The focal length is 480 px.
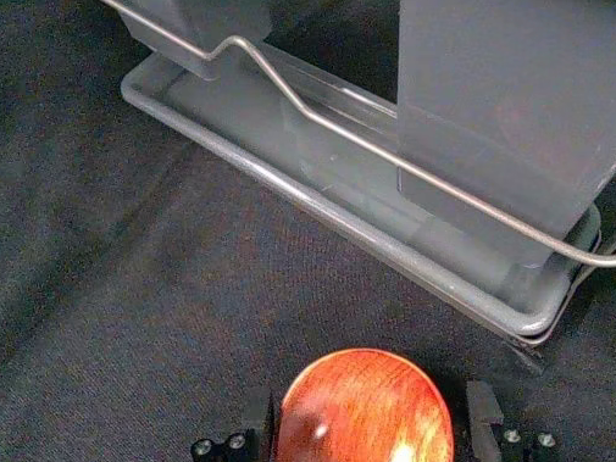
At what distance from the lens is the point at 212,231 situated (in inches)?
9.48

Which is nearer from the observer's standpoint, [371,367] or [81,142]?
[371,367]

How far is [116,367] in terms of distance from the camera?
0.714ft

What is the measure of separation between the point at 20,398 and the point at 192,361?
77mm

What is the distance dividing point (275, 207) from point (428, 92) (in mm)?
124

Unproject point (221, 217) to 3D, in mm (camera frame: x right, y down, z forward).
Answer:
(-43, -7, 244)

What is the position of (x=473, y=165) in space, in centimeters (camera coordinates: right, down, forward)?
(5.0, -2.0, 14.3)

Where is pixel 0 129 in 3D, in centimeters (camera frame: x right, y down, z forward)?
(-17.6, -5.8, 28.4)

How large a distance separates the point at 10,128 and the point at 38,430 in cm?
17.1

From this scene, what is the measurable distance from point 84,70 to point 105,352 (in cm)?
17.6

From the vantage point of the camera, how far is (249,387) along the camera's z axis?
20.5 centimetres

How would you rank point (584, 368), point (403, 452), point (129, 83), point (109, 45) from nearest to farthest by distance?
point (403, 452)
point (584, 368)
point (129, 83)
point (109, 45)

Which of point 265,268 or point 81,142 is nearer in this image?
point 265,268

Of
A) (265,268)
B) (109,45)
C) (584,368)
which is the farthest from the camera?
(109,45)

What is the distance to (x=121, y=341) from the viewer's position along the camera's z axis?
0.222m

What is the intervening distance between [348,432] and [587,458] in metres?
0.093

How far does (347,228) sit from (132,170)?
0.125 metres

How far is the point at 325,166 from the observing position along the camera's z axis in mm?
228

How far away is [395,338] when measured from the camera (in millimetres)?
204

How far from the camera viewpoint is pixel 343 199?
221 mm

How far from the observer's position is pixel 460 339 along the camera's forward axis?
19.9 centimetres

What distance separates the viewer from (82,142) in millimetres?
275

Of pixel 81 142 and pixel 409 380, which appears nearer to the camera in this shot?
pixel 409 380
